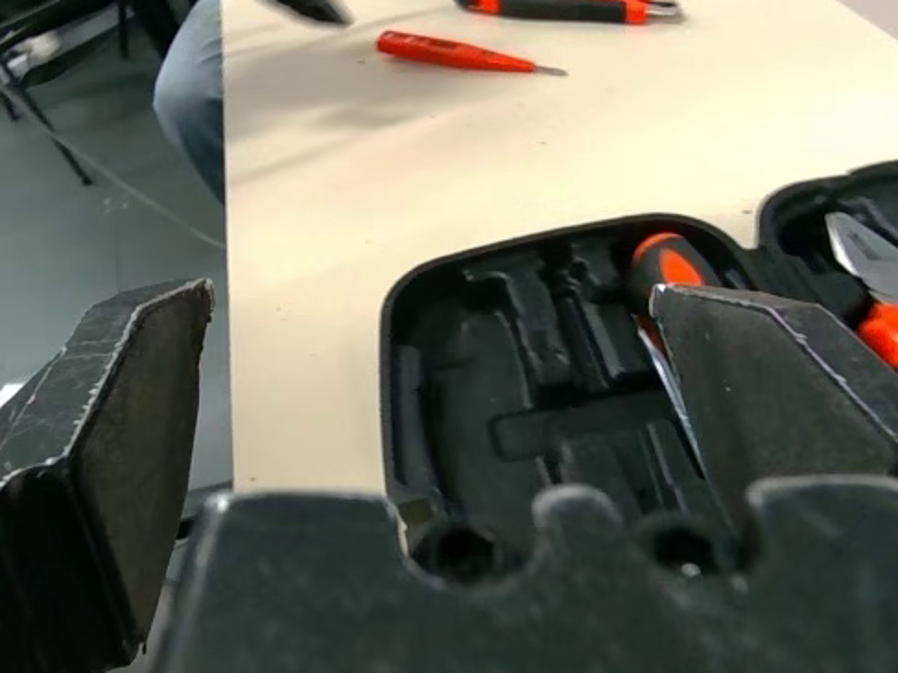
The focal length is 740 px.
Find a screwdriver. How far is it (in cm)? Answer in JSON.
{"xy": [413, 47], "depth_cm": 46.1}
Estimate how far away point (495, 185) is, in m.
0.367
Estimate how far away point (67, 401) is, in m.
0.063
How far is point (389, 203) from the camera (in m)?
0.371
